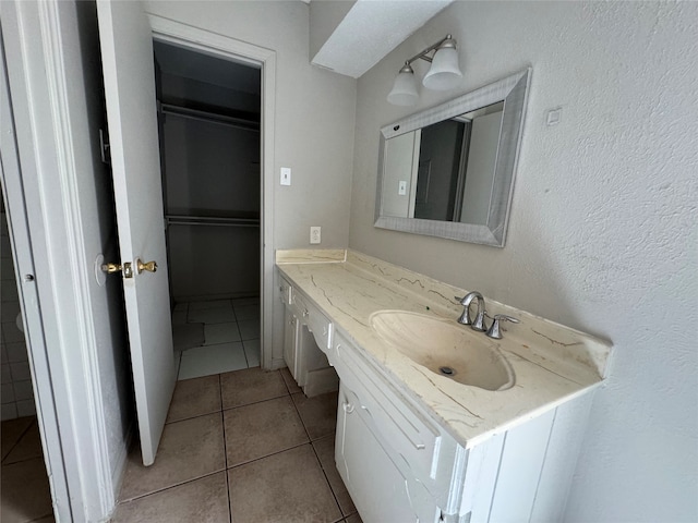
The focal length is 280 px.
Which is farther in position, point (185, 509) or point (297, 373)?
point (297, 373)

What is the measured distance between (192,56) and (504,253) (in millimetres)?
2548

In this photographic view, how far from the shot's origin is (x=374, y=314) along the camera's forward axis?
1021 mm

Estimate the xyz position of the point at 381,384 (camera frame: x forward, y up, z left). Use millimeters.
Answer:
(712, -317, -83)

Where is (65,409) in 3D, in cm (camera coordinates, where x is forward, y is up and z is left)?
(83, -45, 85)

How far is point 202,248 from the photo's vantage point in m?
3.06

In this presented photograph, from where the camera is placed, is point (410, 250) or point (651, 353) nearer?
point (651, 353)

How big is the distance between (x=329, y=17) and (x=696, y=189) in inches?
59.0

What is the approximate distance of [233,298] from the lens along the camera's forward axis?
130 inches

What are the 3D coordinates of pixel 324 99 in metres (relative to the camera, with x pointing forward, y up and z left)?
(1.70, 0.99, 0.15)

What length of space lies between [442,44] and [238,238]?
2.79 meters

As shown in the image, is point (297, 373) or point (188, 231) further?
point (188, 231)

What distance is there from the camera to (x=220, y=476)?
3.73 feet

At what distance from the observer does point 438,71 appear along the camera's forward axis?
38.5 inches

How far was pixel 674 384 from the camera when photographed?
1.99 ft

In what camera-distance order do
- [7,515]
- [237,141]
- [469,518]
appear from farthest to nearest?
[237,141] > [7,515] > [469,518]

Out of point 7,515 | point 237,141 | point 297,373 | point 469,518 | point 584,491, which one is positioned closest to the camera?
point 469,518

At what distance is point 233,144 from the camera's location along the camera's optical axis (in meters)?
2.96

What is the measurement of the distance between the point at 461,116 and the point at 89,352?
152cm

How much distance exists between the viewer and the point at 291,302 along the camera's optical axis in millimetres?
1528

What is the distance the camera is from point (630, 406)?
0.67 meters

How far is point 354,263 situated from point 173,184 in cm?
221

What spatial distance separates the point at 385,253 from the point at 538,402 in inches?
40.6
